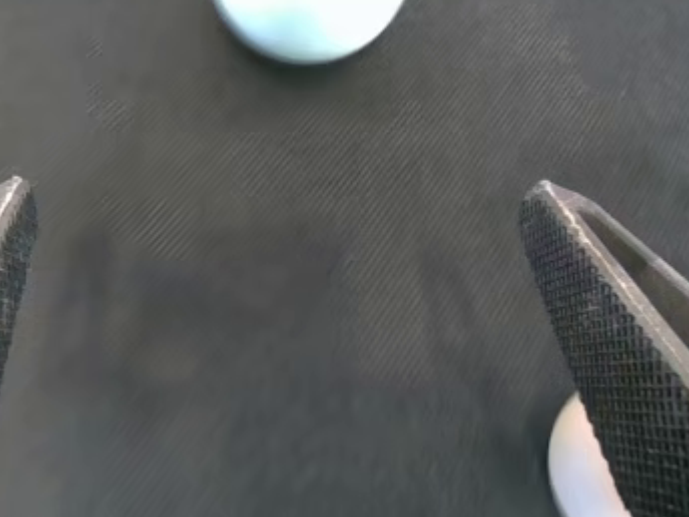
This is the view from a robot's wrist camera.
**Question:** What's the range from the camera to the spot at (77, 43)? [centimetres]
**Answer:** 21.0

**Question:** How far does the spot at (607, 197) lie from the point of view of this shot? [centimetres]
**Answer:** 23.7

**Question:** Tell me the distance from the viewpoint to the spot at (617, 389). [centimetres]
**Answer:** 10.3

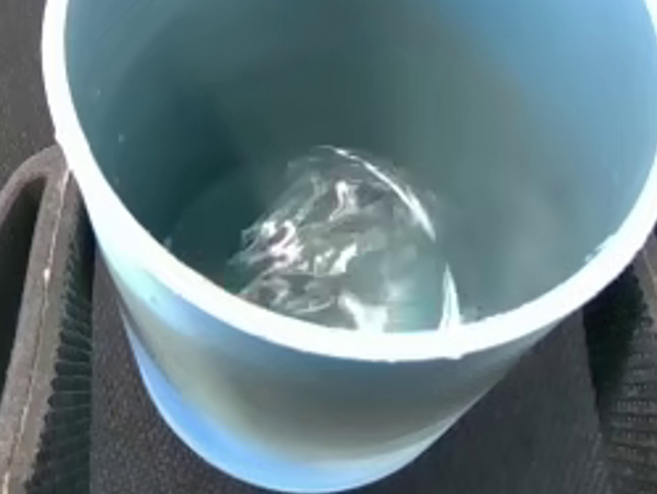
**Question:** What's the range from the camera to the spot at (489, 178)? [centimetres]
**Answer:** 13.8

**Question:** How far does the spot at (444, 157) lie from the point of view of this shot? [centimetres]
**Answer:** 14.6

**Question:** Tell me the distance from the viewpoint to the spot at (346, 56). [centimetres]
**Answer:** 13.9

